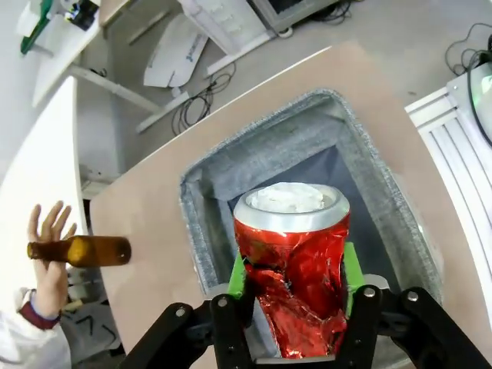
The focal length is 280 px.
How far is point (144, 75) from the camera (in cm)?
182.8
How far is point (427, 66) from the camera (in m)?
1.023
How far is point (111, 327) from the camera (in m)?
0.917
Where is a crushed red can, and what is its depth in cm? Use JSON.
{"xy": [290, 251], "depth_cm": 10.3}
